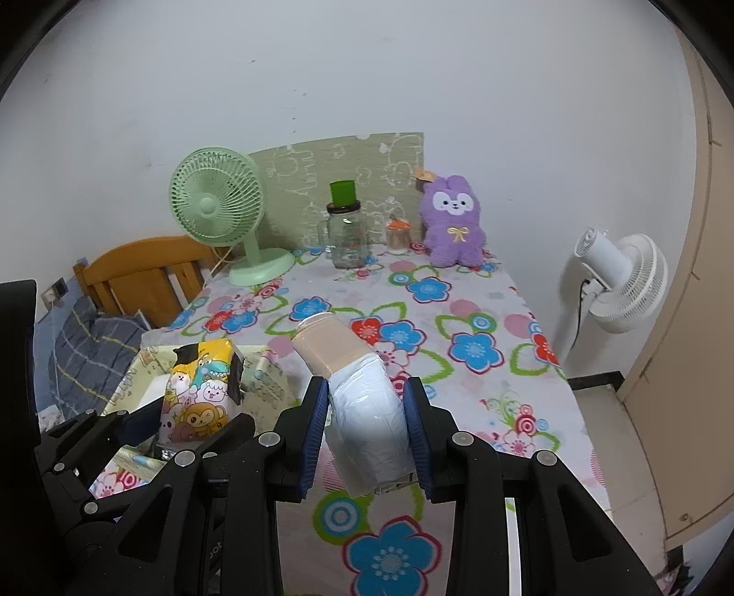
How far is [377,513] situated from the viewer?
215 mm

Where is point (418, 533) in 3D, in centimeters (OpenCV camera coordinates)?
(4.8, 19.6, 19.4)

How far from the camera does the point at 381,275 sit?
57.4cm

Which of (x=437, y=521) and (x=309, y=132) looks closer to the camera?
(x=437, y=521)

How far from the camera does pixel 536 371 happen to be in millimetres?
327

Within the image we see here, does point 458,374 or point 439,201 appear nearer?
point 458,374

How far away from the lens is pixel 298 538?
0.642ft

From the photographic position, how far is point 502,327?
1.339 feet

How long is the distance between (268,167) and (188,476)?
2.378ft

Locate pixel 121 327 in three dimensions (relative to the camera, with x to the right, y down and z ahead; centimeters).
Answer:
(-91.4, 5.0, 77.2)

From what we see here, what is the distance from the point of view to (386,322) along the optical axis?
44.6 cm

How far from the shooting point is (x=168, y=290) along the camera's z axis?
0.830m

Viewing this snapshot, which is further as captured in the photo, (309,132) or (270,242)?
(270,242)

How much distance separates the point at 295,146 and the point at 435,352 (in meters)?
0.568

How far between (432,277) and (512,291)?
0.535ft

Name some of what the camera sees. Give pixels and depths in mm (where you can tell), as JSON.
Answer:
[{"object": "white floor fan", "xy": [619, 279]}, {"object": "tissue pack", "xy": [197, 394], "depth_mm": 138}, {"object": "white-and-beige wrapped soft pack", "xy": [362, 394], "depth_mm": 114}]

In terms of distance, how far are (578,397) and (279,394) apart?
1.352 meters

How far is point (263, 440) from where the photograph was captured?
0.247 feet
